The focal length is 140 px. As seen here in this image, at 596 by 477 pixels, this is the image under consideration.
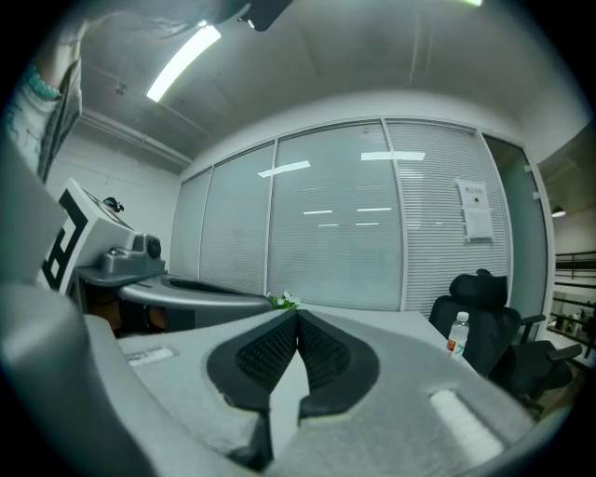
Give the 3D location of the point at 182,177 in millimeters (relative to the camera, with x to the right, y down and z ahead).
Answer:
(-2488, -1336, 2349)

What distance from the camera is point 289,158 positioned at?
1.36 metres

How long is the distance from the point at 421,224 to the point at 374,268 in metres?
0.50

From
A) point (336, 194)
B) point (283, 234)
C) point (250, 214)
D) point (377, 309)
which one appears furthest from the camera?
point (250, 214)

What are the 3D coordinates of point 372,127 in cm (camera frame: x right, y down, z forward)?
(72.9, -110.7, 106.5)

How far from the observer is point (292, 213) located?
1262 mm

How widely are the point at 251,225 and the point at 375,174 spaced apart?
126.2 cm

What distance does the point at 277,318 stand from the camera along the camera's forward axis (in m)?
0.09

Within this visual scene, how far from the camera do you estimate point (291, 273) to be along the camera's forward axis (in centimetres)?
119.8

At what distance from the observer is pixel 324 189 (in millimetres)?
1176

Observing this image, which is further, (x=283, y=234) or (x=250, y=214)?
(x=250, y=214)

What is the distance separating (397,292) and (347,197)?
2.692ft

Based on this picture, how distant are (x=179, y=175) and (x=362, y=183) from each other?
3474 mm

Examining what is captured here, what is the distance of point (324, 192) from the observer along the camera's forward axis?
3.846 ft

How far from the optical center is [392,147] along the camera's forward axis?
972 millimetres

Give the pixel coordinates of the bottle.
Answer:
(455, 334)

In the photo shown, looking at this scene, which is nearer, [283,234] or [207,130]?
[283,234]

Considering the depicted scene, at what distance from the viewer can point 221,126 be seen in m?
2.07
